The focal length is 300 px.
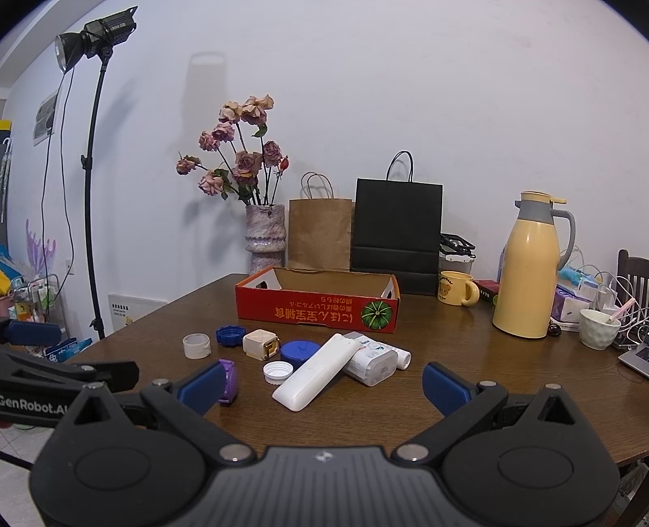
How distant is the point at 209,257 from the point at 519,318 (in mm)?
1042

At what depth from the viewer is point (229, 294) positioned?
80.1 cm

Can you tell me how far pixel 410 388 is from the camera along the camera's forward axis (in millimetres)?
395

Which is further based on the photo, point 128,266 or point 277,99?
point 128,266

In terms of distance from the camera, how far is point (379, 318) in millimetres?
573

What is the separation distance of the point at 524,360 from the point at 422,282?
436 mm

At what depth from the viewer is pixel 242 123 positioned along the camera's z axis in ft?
3.061

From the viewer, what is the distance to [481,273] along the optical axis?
938 millimetres

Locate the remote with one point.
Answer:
(316, 373)

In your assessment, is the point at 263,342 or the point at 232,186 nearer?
the point at 263,342

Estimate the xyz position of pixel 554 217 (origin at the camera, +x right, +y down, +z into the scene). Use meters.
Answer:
(0.832, -0.273, 0.839)

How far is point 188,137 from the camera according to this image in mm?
981

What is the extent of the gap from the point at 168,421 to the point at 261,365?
0.389 metres

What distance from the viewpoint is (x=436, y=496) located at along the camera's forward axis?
0.137ft

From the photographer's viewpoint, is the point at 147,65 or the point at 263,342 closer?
the point at 263,342

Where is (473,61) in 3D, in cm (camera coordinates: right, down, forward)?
(52.5, -82.0, 73.4)

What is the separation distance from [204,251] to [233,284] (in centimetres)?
29.5

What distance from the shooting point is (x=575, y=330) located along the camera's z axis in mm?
571

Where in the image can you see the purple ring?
[230,381]
